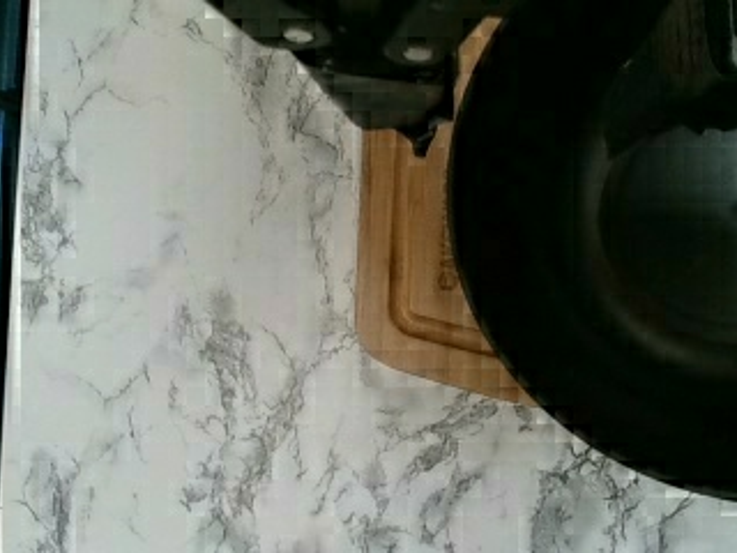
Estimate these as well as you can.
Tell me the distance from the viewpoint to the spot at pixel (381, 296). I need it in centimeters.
Approximately 29.3 centimeters.
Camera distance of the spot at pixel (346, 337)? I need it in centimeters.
Approximately 32.0 centimeters.
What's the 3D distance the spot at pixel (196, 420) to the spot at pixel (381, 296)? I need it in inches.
Approximately 4.8 inches.
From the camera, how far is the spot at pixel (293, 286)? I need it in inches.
Approximately 13.1 inches.
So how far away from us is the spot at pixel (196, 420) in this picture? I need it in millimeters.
Approximately 350 millimeters.
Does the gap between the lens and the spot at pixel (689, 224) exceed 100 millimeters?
Yes.
